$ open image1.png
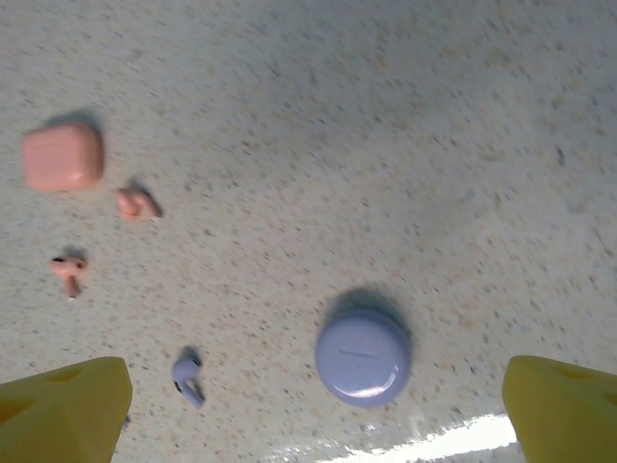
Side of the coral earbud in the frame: left.
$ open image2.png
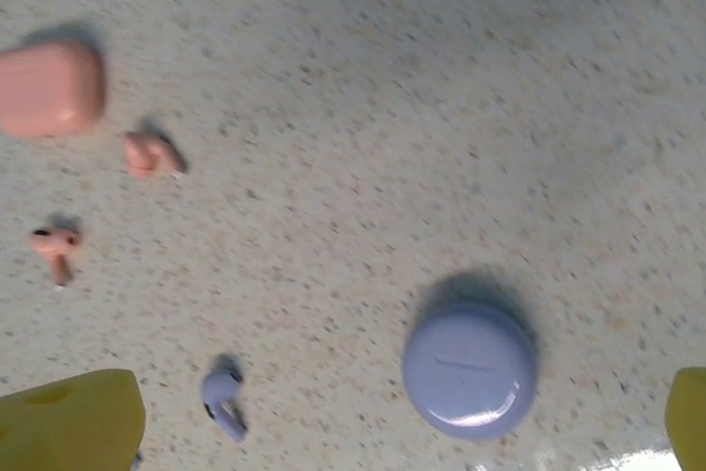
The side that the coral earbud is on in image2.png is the left.
